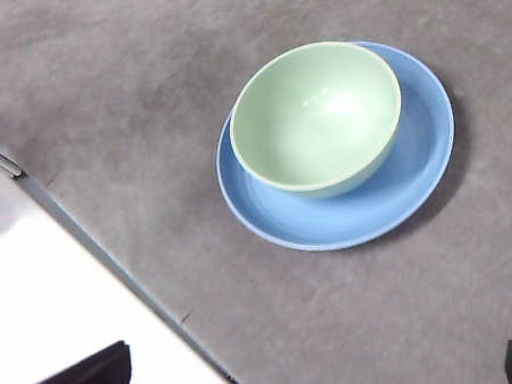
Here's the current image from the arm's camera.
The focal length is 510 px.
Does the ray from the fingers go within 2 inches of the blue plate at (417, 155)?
no

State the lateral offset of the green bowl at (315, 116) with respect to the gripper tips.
Approximately 0.1 inches left.

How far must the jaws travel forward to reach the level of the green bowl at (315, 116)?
That'd be 13.6 inches.

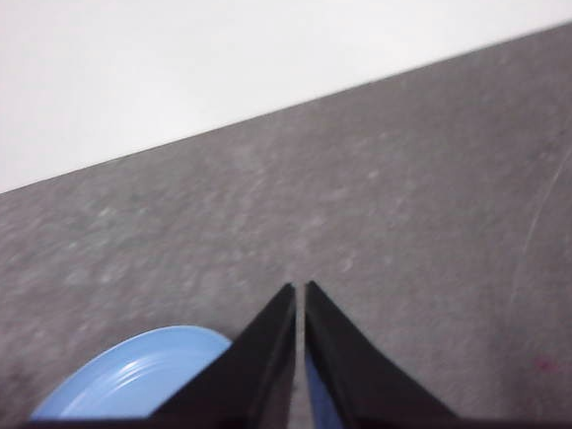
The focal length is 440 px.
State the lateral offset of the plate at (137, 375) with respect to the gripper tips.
Approximately 5.1 inches left.

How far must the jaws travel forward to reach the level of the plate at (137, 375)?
That'd be 7.0 inches.

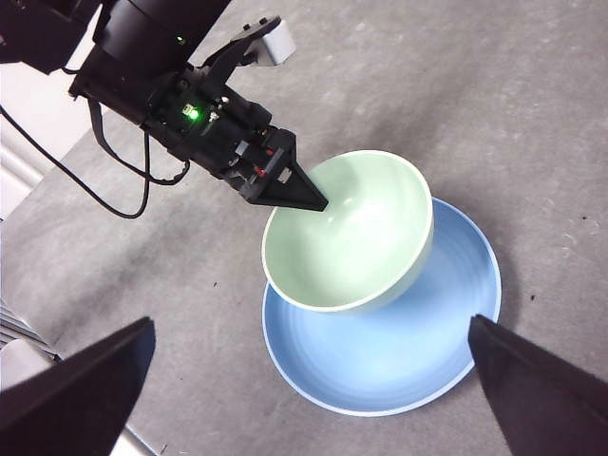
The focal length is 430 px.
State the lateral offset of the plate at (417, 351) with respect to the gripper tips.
Approximately 3.2 inches right.

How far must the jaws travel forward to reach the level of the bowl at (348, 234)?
That'd be 9.5 inches.

